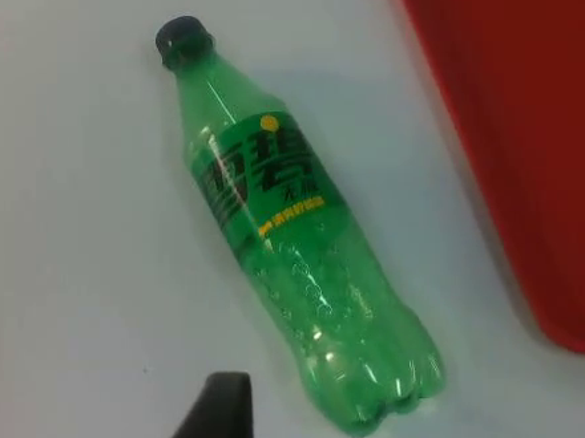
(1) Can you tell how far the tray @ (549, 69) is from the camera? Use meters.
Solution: 0.506 meters
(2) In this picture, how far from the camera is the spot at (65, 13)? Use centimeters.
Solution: 48.4 centimeters
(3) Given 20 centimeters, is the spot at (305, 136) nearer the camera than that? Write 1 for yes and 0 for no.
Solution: 0
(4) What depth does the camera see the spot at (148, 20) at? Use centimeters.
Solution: 48.9 centimeters
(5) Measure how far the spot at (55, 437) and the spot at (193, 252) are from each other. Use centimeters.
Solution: 11.2 centimeters
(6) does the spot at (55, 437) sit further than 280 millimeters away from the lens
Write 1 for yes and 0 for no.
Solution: 1
